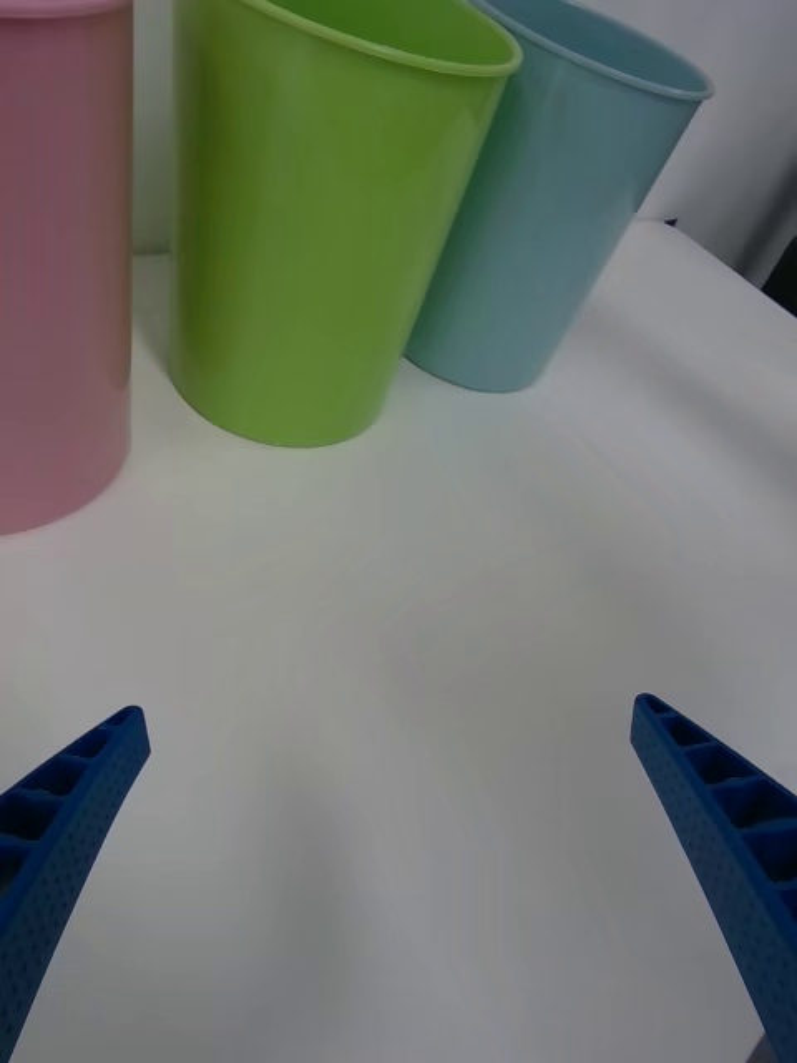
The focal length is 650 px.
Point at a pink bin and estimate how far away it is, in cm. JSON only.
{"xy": [65, 87], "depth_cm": 19.2}
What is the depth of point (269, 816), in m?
0.267
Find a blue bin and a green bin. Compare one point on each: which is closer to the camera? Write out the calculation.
Blue bin: at (588, 120), depth ≈ 35.3 cm
Green bin: at (316, 186), depth ≈ 28.1 cm
Depths: 28.1 < 35.3
Closer: green bin
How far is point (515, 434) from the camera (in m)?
0.476
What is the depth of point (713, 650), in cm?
40.2
